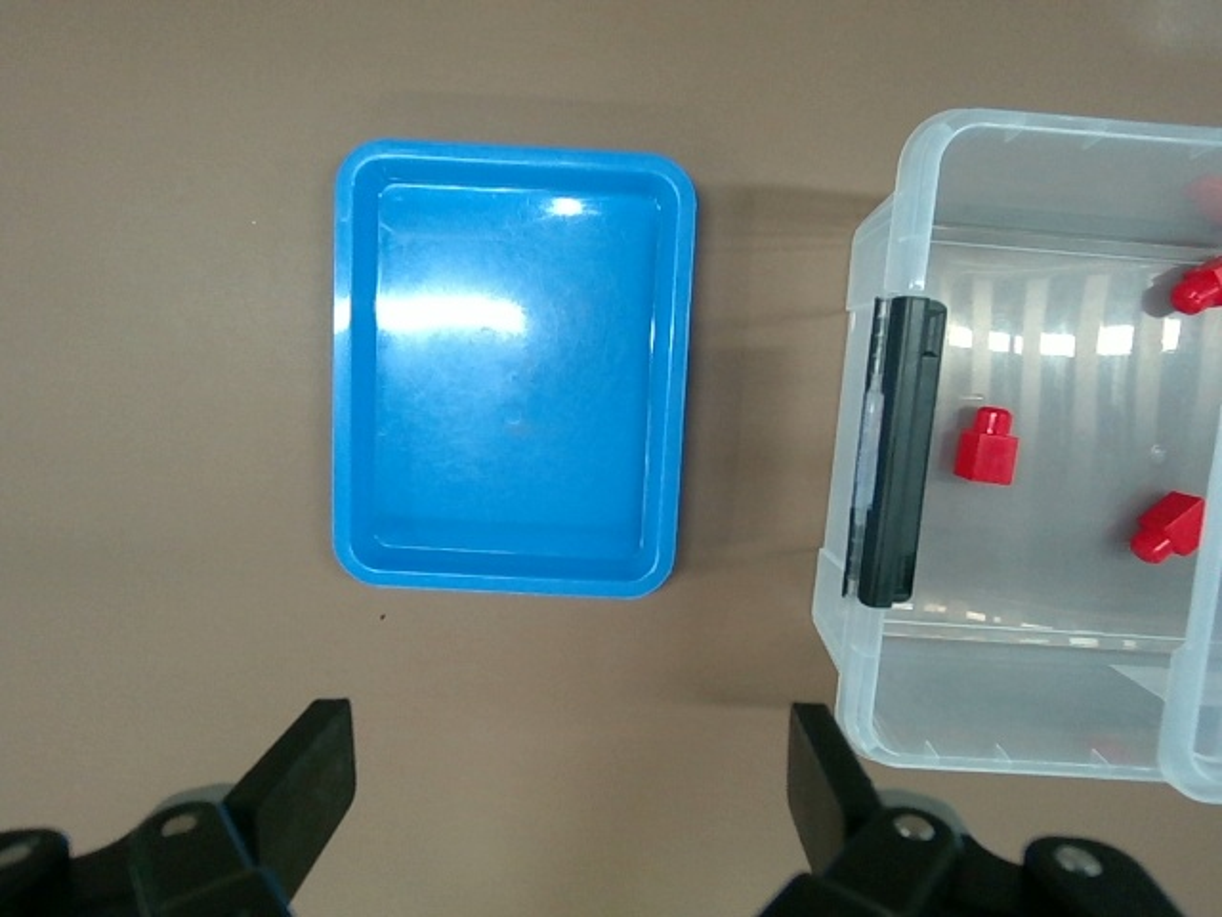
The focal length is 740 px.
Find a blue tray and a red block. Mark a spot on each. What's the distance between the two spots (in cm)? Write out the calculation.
Blue tray: at (516, 281), depth ≈ 57.3 cm
Red block: at (986, 457), depth ≈ 55.4 cm
Gap across the image ≈ 38.1 cm
Depth gap = 57.3 − 55.4 = 1.9 cm
Distance = √(gap across the image² + depth gap²) = √(38.1² + 1.9²) = 38.1 cm
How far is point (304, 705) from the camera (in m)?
0.62
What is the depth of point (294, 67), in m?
0.55
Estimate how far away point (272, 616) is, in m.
0.61
